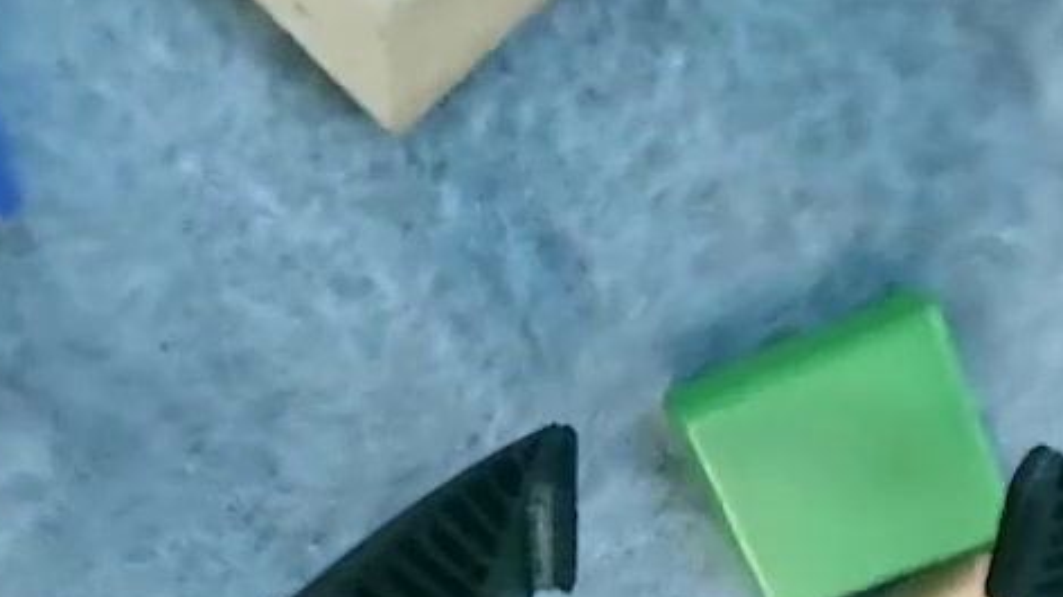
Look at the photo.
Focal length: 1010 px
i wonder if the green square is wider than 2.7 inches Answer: No
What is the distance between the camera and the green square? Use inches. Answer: 4.9 inches
